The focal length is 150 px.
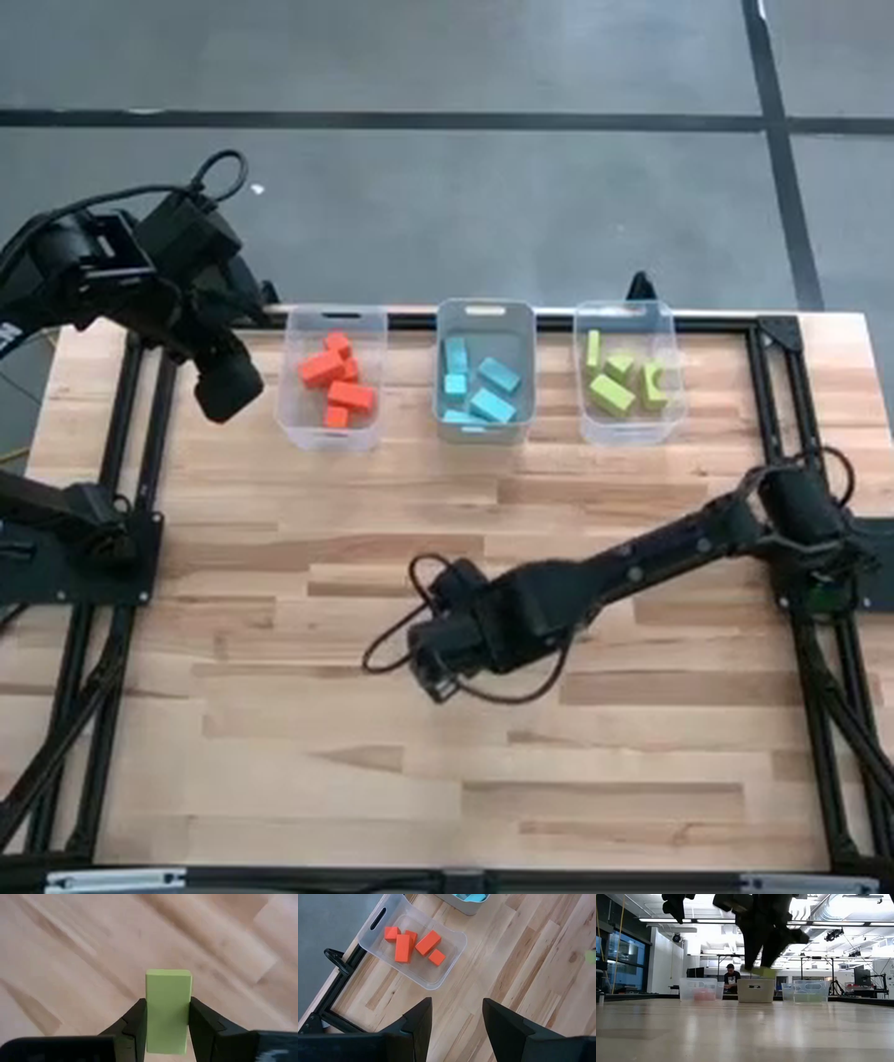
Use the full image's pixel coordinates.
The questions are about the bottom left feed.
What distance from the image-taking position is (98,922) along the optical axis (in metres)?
0.18

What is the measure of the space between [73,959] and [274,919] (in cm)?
23.3

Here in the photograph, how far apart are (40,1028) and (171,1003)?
0.19 meters

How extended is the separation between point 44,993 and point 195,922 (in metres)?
0.21

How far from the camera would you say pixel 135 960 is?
177 mm

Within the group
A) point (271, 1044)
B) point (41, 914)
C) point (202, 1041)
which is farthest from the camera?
point (41, 914)

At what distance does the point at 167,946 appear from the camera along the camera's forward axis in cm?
17.2

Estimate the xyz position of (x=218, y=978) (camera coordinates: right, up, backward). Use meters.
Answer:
(0.074, 0.000, -0.168)

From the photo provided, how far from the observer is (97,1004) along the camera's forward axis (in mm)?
185

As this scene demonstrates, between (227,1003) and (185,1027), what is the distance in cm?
10.1

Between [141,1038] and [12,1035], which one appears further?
[12,1035]

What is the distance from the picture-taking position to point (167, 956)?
17.3cm

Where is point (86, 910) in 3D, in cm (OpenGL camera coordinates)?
(-7.8, 8.2, -18.0)

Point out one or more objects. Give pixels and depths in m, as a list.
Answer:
- yellow-green bar (168, 1010): 0.098 m

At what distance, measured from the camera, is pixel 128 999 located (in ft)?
0.59

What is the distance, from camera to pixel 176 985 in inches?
3.70

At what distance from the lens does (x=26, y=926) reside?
0.19 meters

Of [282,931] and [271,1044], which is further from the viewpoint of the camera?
[282,931]
